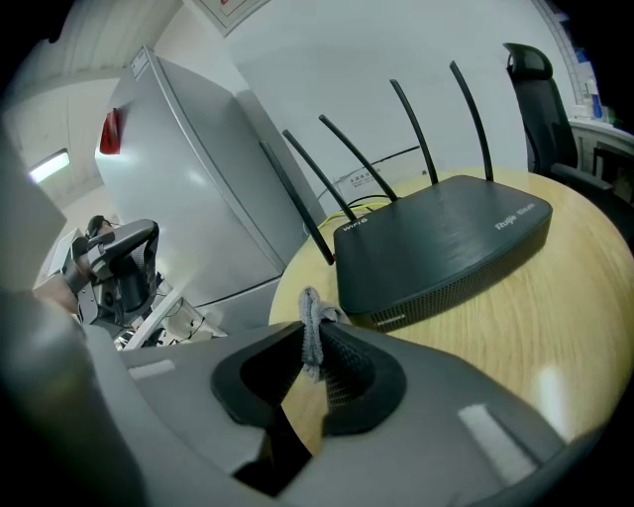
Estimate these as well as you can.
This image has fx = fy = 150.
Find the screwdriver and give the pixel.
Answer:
I can't tell, because I don't see any screwdriver.
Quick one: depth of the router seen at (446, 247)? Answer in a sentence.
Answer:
The estimated depth of the router seen at (446, 247) from the camera is 3.7 in.
